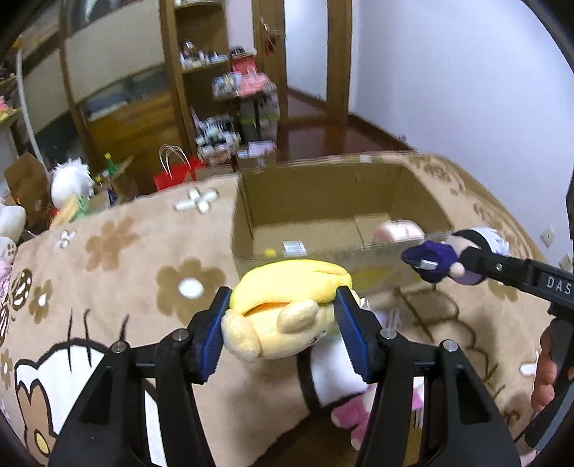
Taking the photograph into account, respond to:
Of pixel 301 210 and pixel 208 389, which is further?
pixel 301 210

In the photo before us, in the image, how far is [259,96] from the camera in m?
1.065

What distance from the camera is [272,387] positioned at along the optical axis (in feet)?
0.651

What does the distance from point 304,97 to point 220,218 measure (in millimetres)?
1970

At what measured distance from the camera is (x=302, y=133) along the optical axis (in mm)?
1839

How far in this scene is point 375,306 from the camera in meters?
0.259

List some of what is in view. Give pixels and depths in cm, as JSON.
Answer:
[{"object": "blanket", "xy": [126, 259], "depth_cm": 32.6}, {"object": "cardboard box", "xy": [316, 201], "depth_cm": 32.7}, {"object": "yellow plush", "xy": [287, 309], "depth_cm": 9.5}]

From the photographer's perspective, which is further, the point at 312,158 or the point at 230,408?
the point at 312,158

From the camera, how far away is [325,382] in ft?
0.660

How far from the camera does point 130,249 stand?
34.2 centimetres

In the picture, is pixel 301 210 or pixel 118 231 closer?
pixel 301 210

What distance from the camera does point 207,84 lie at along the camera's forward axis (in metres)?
1.146

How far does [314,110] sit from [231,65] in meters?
0.954

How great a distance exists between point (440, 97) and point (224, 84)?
1378 mm

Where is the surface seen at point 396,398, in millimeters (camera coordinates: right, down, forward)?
(31, 45, 43)

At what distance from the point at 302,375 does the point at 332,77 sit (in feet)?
7.319

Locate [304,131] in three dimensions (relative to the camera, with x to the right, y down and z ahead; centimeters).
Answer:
(18.1, -95.0, 187.8)

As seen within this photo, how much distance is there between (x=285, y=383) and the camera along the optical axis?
0.664 feet
